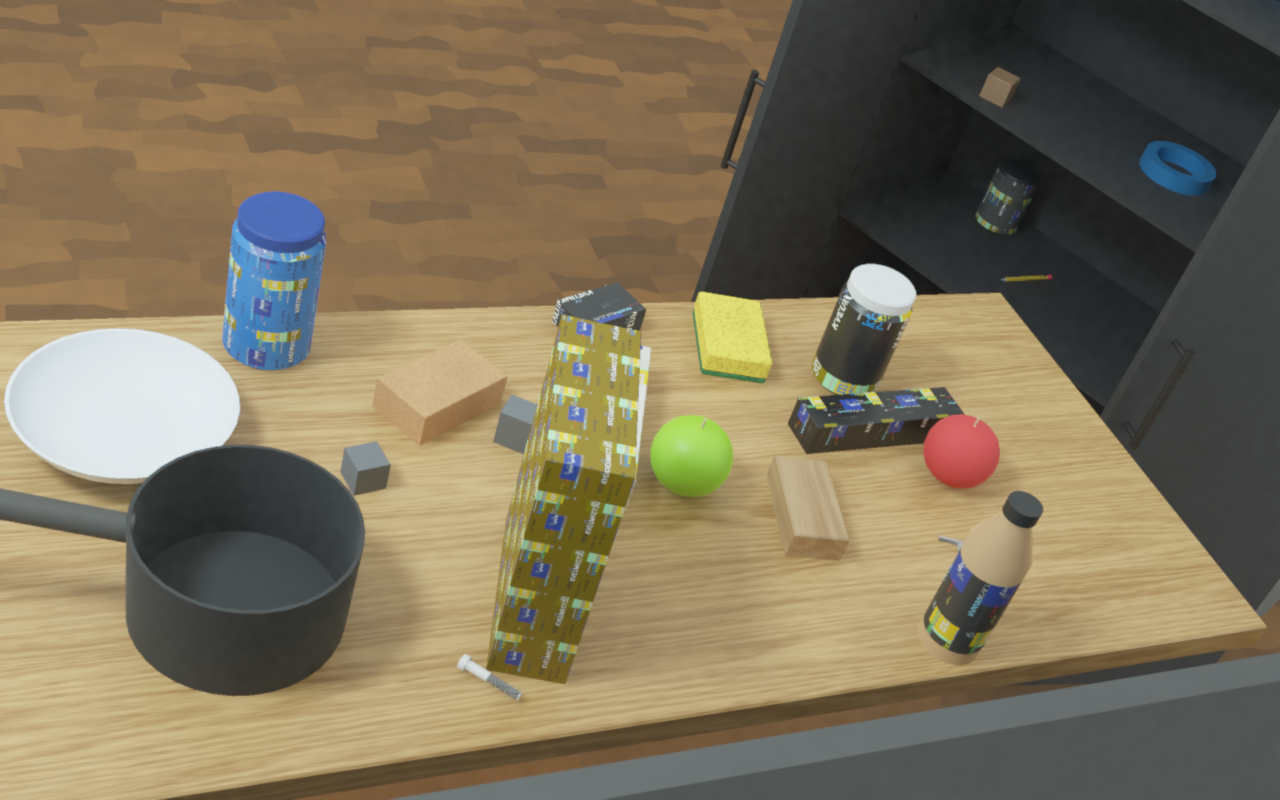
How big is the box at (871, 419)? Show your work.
Real size ≈ 18.3 cm
Edges: (789, 426), (964, 413)
Size in the image = √((964 − 789)² + (426 − 413)²) = 175 px
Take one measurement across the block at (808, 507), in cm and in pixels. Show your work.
Real size ≈ 6.0 cm
Edges: (776, 516), (837, 500)
Size in the image = √((837 − 776)² + (516 − 500)²) = 63 px
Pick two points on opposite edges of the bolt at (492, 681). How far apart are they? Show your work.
Real size ≈ 5.4 cm
Edges: (460, 659), (518, 698)
Size in the image = √((518 − 460)² + (698 − 659)²) = 70 px
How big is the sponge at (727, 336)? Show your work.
Real size ≈ 7.5 cm
Edges: (695, 332), (767, 343)
Size in the image = √((767 − 695)² + (343 − 332)²) = 73 px
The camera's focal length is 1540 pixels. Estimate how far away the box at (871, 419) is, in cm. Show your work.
Depth = focal length × real size ÷ size in the image = 1540 × 18.3 ÷ 175 = 161.0 cm
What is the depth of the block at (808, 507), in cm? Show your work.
Depth = focal length × real size ÷ size in the image = 1540 × 6.0 ÷ 63 = 146.7 cm
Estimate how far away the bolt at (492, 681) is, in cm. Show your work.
Depth = focal length × real size ÷ size in the image = 1540 × 5.4 ÷ 70 = 118.8 cm
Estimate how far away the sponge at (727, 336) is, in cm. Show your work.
Depth = focal length × real size ÷ size in the image = 1540 × 7.5 ÷ 73 = 158.2 cm
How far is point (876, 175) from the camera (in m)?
2.561
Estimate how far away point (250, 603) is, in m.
1.185
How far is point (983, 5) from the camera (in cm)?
245.7
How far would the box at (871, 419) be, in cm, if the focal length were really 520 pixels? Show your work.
Depth = focal length × real size ÷ size in the image = 520 × 18.3 ÷ 175 = 54.4 cm
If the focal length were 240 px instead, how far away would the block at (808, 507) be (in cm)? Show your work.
Depth = focal length × real size ÷ size in the image = 240 × 6.0 ÷ 63 = 22.9 cm
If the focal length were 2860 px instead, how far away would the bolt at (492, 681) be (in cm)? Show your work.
Depth = focal length × real size ÷ size in the image = 2860 × 5.4 ÷ 70 = 220.6 cm
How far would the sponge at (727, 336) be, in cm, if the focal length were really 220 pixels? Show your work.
Depth = focal length × real size ÷ size in the image = 220 × 7.5 ÷ 73 = 22.6 cm
